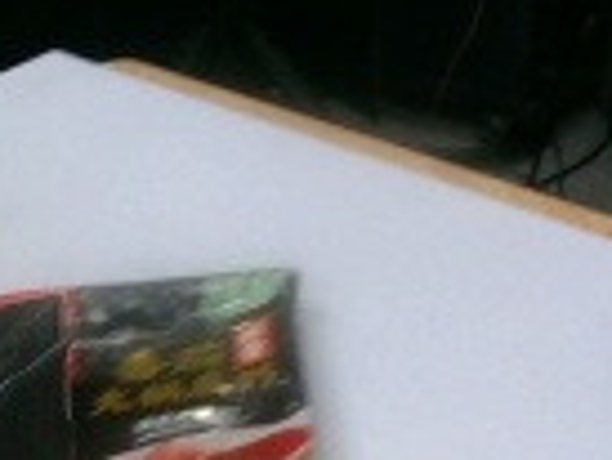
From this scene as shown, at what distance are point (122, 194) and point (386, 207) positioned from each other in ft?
0.508

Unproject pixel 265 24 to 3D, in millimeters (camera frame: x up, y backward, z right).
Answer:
(361, -1765, -70)

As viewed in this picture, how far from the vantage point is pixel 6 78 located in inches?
28.62

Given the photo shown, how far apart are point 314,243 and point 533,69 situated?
135.8 centimetres

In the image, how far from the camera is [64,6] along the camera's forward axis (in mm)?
1610

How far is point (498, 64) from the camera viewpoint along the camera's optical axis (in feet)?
5.796

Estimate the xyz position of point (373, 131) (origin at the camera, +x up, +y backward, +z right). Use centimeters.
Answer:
(17.9, -182.0, 12.5)

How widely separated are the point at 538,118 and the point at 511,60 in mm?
165

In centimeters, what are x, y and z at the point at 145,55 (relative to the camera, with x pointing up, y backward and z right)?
(30.7, -176.8, -28.4)

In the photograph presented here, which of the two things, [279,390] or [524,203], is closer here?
[279,390]

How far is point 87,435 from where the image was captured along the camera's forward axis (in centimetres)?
37.7

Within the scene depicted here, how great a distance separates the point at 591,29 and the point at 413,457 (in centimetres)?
165.7

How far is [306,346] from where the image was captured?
1.456 ft

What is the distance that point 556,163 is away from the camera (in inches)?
72.80

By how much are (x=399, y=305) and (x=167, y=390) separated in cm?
12.7

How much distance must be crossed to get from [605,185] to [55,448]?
1791 mm

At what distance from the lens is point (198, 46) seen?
1760mm

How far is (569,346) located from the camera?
430mm

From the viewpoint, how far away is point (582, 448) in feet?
1.236
